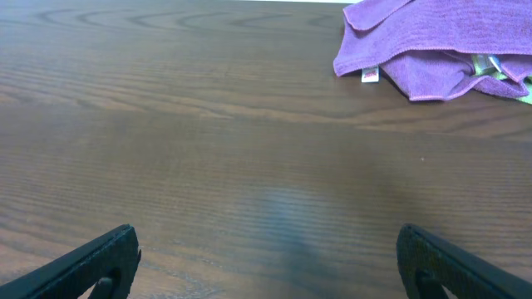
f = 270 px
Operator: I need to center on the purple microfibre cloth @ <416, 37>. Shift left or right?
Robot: right
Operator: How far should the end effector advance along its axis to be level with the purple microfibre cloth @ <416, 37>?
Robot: about 264 mm
